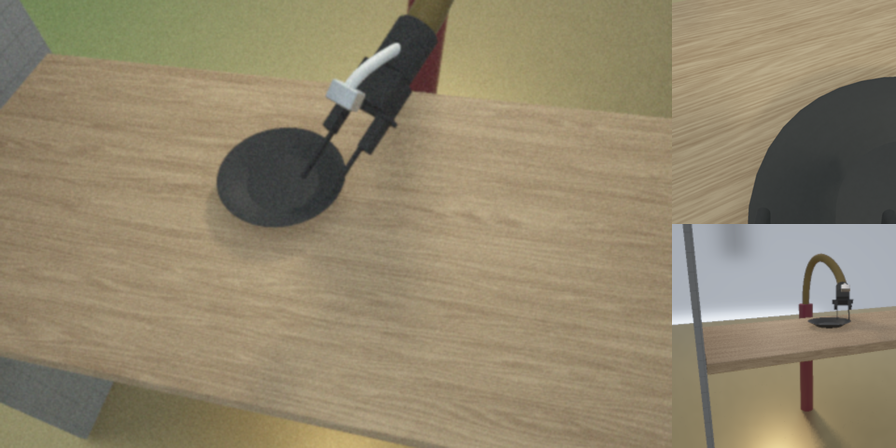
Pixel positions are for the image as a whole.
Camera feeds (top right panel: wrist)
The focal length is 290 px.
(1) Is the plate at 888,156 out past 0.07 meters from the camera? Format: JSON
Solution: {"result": true}
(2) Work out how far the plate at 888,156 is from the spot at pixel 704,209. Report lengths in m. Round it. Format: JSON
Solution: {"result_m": 0.10}
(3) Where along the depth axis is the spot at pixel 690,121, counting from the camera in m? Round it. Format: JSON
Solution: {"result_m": 0.19}
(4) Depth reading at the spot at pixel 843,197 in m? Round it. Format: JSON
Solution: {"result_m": 0.14}
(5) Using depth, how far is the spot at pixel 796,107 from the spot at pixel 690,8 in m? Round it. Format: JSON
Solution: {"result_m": 0.18}
